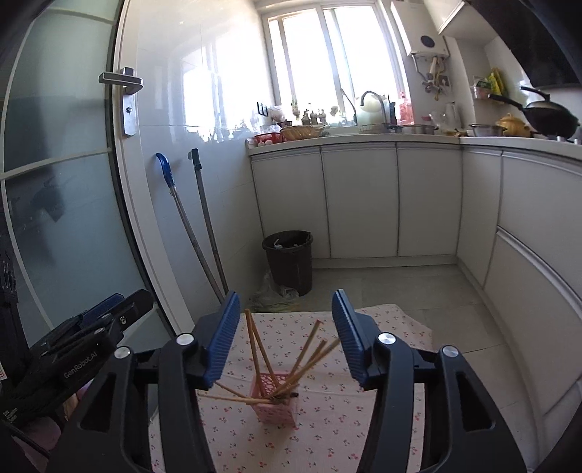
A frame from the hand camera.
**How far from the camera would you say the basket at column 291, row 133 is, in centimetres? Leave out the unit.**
119.6

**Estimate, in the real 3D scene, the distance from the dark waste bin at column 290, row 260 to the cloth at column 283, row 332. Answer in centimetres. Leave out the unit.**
51.7

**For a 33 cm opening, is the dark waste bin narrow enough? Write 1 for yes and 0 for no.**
1

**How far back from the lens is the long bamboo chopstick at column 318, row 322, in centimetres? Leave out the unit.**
33.9

